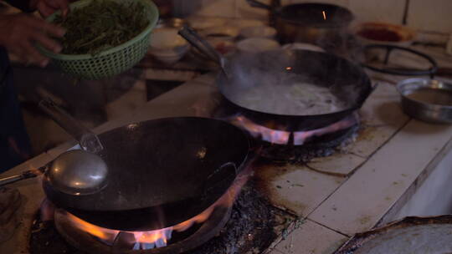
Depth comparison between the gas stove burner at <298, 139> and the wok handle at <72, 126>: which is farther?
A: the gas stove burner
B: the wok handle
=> A
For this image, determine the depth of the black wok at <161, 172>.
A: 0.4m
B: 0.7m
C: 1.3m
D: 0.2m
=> C
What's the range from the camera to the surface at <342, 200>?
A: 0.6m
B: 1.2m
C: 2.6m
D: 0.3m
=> B
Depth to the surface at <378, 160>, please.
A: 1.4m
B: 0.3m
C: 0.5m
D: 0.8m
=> A
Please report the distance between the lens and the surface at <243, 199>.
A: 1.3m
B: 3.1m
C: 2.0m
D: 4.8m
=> A
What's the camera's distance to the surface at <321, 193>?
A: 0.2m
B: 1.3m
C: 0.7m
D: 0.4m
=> B
